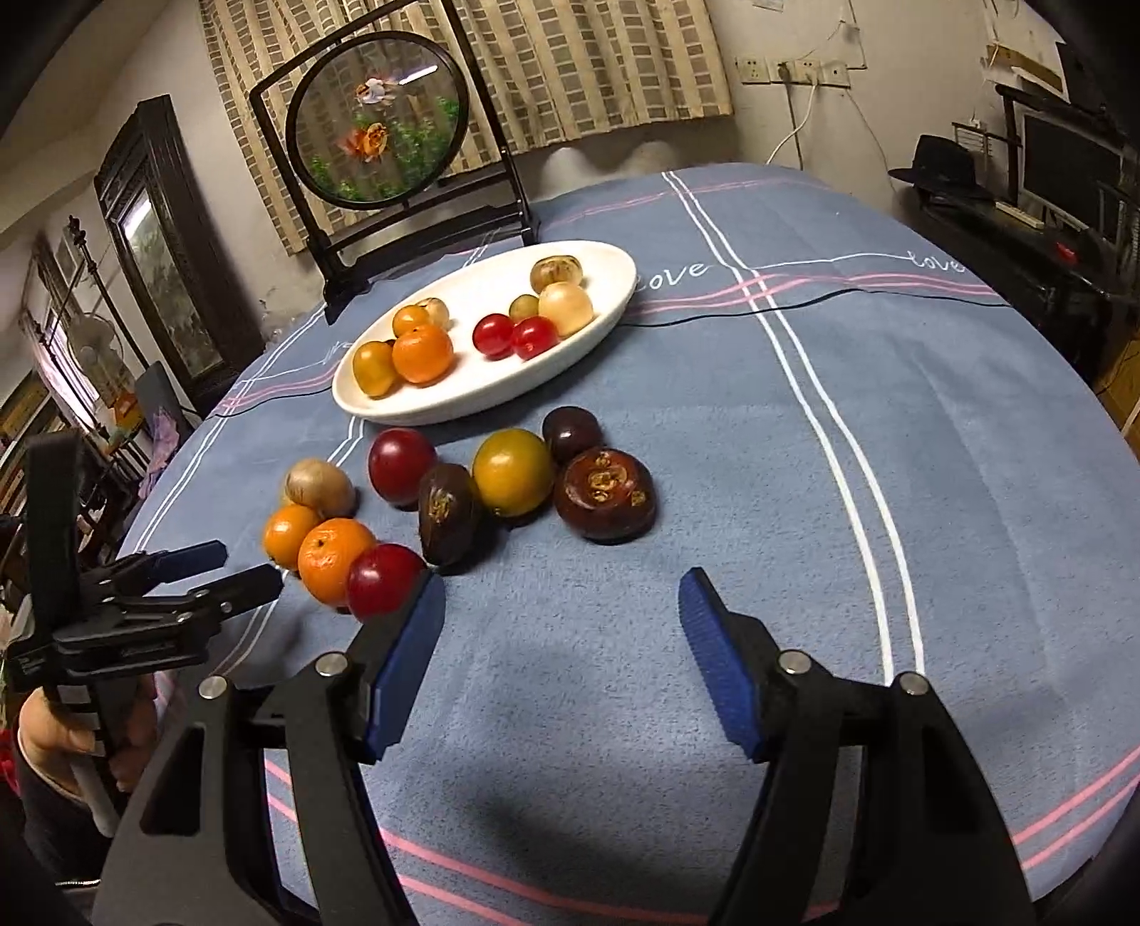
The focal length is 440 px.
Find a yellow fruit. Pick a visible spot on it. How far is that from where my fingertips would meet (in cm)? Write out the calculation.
Where the fingertips would meet: at (568, 586), depth ≈ 12.9 cm
Yellow fruit: at (512, 467), depth ≈ 18.4 cm
Forward = object depth − fingertip depth = 18.4 − 12.9 = 5.5 cm
Right of the fingertips ≈ -2.3 cm
Down from the fingertips ≈ -3.6 cm
Distance = √(forward² + right² + down²) = √(5.5² + (-2.3)² + (-3.6)²) = 7.0 cm
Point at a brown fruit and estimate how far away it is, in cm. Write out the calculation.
Position in the image: (603, 493)
Edges: (554, 495), (655, 495)
Size in pixels = 655 − 554 = 101 px
Actual size ≈ 4.1 cm
Depth = focal length × actual size ÷ size in pixels = 440 × 4.1 ÷ 101 = 17.9 cm
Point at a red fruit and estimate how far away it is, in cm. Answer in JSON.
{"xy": [401, 454], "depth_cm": 21.4}
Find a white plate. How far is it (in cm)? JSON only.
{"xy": [484, 287], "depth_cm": 40.5}
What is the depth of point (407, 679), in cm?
8.2
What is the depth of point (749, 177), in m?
0.491
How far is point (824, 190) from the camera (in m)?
0.410
